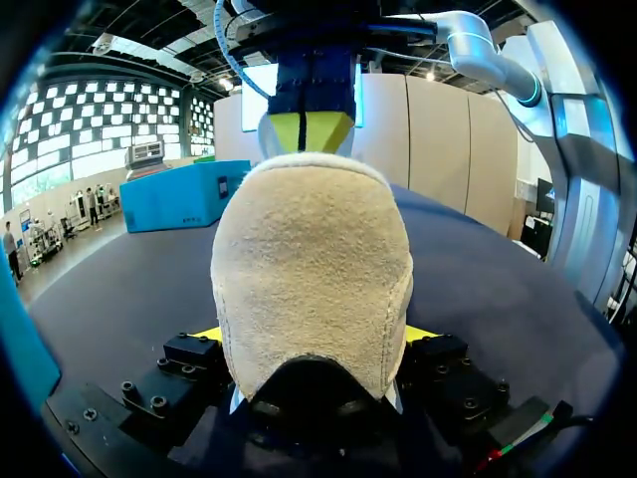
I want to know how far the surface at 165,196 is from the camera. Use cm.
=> 38.4 centimetres, roughly.
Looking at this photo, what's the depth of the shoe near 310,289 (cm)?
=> Around 5.5 centimetres.
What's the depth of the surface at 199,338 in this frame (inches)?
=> 2.8 inches or so.
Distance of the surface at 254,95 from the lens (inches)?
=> 56.0 inches from the camera.
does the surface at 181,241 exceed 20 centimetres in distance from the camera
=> yes
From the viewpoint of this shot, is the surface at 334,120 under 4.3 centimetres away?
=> no
